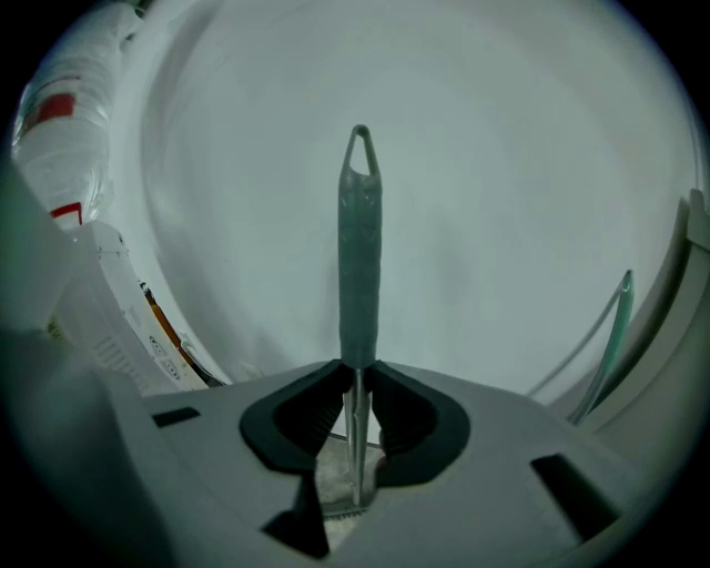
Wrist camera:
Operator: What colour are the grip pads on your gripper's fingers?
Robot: Black
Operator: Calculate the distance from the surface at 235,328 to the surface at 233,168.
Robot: Around 0.278 m.
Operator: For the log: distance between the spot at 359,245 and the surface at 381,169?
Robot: 0.066 m or so.
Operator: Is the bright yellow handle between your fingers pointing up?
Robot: It points up, but it's grey-green, not yellow.
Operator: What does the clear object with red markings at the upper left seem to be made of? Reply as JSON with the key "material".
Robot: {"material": "plastic"}
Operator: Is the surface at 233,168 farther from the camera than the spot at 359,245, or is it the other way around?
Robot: The surface at 233,168, I'd say.
